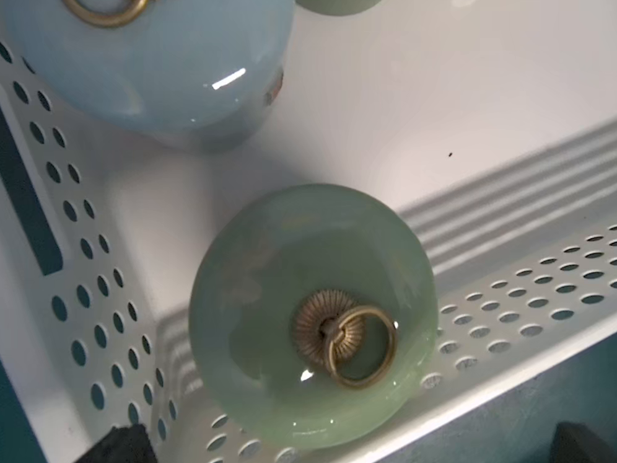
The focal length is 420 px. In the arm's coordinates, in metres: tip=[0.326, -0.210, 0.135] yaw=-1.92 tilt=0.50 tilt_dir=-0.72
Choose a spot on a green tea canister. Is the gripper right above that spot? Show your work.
Green tea canister: at (313, 318)
Spot straight below the gripper: (337, 383)
Error right in the picture ≈ -0.006 m
Error up in the picture ≈ 0.017 m
Picture right, in the arm's axes = (cos(yaw), sin(yaw)) = (cos(-1.92), sin(-1.92)) = (-0.342, -0.940)
Picture up, in the arm's axes = (-sin(yaw), cos(yaw)) = (0.940, -0.342)
Move = error right × picture right + error up × picture up = -0.006 × (-0.342, -0.940) + 0.017 × (0.940, -0.342) = (0.018, 0.000) m
Goal = tip + move = (0.326, -0.210) + (0.018, 0.000) = (0.344, -0.210) m
Distance to move = √(0.018² + 0.000²) = 0.018 m
Lined up (within 0.02 m)? 0.018 < 0.02, so yes
